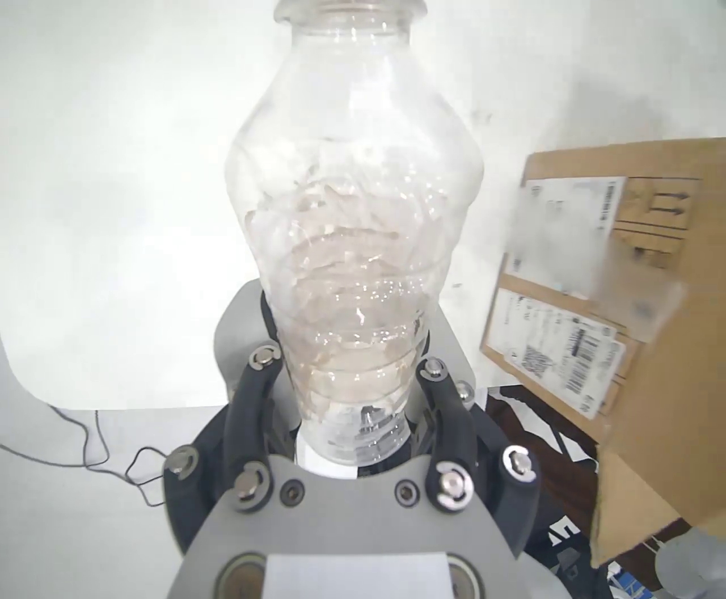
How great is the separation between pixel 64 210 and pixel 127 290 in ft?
0.239

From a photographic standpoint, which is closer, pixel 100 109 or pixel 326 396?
pixel 326 396

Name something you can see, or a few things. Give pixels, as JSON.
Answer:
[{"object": "clear bottle", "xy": [354, 227]}]

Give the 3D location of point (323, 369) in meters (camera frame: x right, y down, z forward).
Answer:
(-0.010, 0.023, 0.092)

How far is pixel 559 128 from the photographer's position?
0.273 m

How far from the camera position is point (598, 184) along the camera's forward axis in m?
0.209

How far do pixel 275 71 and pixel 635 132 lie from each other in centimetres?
42.7

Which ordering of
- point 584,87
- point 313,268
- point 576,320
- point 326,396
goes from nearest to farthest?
point 313,268 < point 326,396 < point 576,320 < point 584,87

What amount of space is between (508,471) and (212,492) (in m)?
0.075

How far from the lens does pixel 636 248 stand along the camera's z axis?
185 mm

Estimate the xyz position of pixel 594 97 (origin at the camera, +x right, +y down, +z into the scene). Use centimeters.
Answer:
(26.7, -22.5, 27.0)

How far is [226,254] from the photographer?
0.761 ft

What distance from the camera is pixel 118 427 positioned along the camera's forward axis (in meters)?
0.870

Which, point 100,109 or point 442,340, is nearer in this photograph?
point 442,340

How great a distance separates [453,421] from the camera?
74 millimetres

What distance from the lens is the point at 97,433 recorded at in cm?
85.6

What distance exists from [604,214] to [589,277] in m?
0.052

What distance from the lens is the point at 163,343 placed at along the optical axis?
0.801ft
